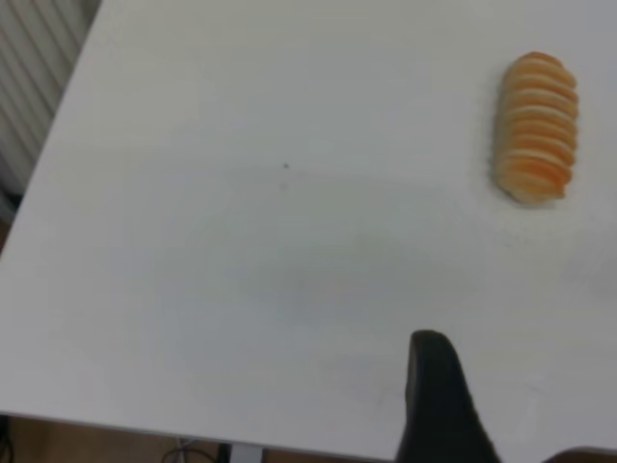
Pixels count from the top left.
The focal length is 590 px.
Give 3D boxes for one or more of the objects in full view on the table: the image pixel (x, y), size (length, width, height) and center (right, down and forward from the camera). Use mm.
- orange striped bread roll: [536, 140]; [140, 61, 39]; [191, -88, 504] mm

